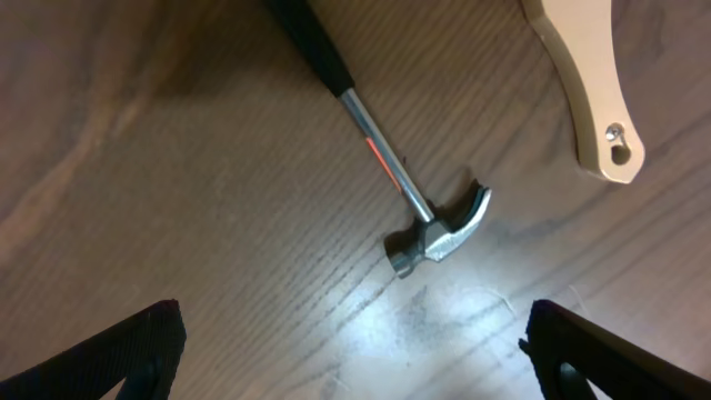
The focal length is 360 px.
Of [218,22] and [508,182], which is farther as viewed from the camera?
[508,182]

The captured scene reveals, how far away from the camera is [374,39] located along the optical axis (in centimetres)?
18.1

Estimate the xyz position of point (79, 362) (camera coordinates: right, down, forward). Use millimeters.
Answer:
(-47, 29, 62)

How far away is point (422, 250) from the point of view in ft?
0.631

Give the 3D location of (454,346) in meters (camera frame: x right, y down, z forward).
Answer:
(0.064, 0.092, 0.224)

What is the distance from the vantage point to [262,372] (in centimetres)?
22.1

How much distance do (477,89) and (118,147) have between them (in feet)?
0.625

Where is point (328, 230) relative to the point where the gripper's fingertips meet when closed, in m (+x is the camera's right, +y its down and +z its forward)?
(-0.013, -0.017, 0.108)

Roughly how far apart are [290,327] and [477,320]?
0.114m

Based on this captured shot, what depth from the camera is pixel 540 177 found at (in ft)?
0.661

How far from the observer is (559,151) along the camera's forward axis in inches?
7.83

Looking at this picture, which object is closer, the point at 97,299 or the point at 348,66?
the point at 348,66

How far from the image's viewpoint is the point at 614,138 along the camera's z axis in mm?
184

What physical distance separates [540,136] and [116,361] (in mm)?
206

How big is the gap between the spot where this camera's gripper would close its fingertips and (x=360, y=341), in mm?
136

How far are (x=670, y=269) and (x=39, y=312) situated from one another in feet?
1.234

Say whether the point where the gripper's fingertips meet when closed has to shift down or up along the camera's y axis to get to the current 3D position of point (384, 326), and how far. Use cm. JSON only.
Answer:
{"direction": "down", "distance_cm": 4.2}

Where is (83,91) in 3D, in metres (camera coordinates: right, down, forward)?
(-0.135, -0.054, 0.180)

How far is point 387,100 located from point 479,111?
0.050 meters

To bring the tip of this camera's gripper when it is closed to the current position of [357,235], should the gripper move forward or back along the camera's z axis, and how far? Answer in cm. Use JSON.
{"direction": "forward", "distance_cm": 10.9}

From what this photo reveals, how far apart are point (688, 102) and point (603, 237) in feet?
0.278

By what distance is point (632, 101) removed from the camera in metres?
0.194

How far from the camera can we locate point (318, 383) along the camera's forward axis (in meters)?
0.225

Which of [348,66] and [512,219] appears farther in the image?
[512,219]

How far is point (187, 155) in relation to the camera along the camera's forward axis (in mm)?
190
